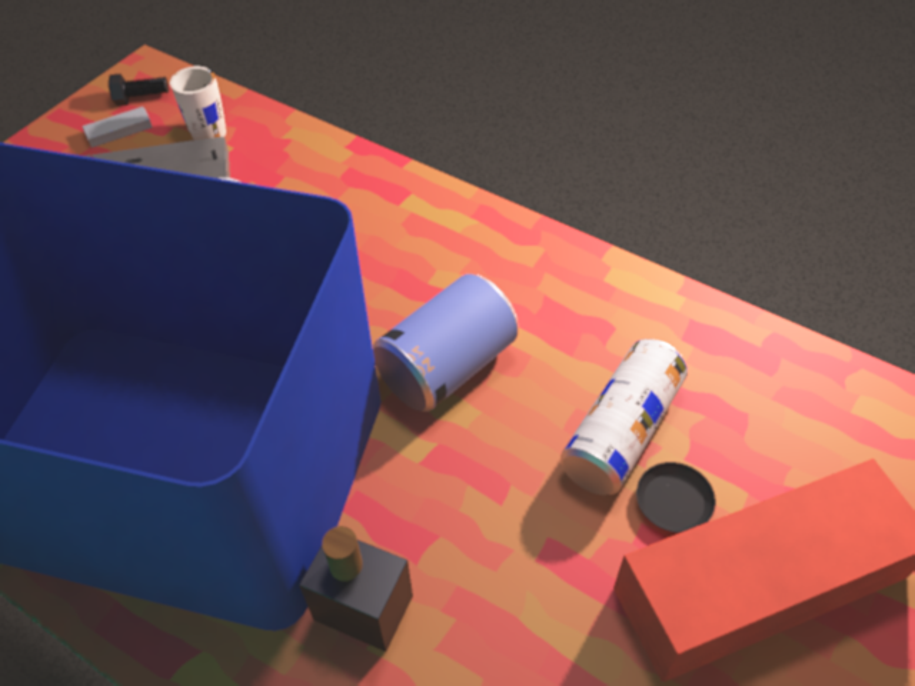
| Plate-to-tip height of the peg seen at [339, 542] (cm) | 3.7 cm |
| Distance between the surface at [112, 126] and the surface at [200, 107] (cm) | 12.1 cm |
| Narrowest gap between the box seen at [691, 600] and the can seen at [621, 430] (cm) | 6.2 cm |
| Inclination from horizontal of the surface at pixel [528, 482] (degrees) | 0 deg |
